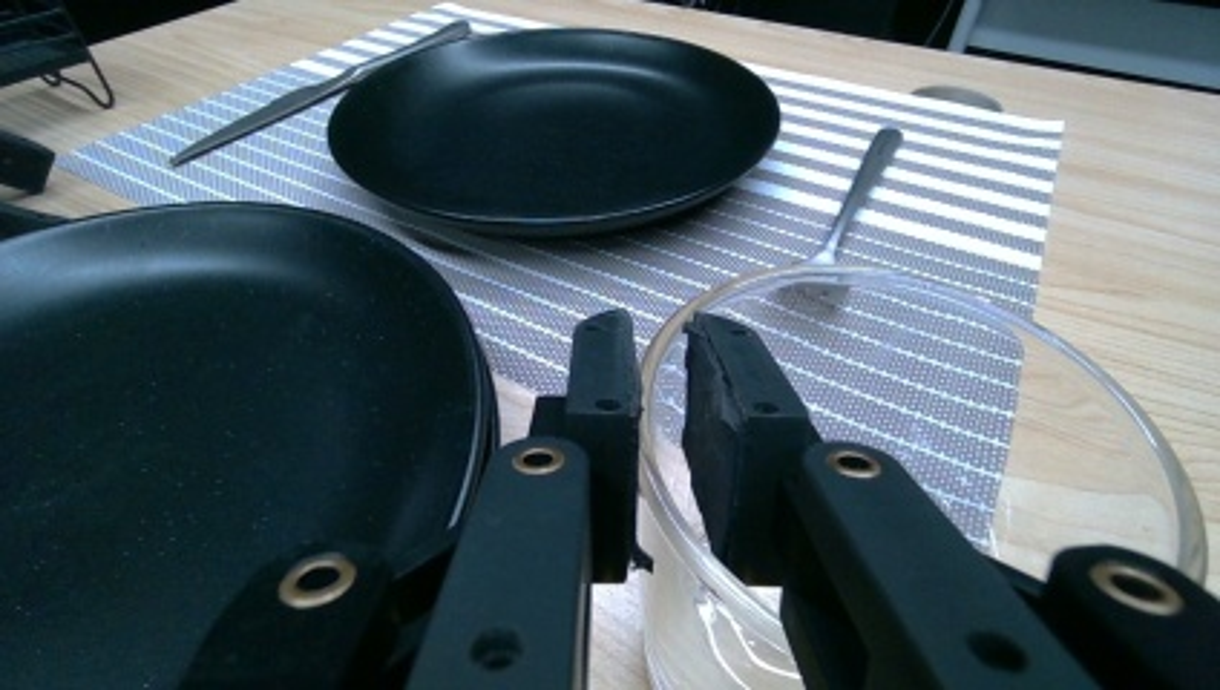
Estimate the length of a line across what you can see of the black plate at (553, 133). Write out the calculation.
Real size ≈ 19.9 cm
Edges: (329, 132), (775, 132)
Size in pixels = 775 - 329 = 446 px
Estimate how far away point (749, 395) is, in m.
0.082
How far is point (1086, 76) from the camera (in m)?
0.385
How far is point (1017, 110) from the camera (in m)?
0.351
